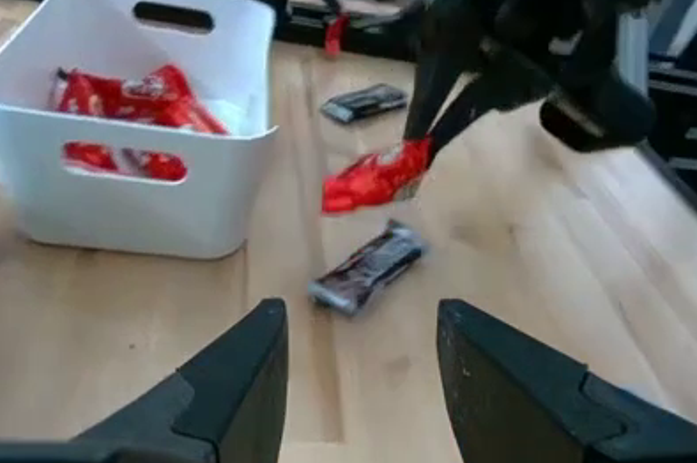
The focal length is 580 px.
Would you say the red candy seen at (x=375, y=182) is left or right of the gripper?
right

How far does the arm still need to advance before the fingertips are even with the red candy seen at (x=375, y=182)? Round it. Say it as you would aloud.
fifteen centimetres

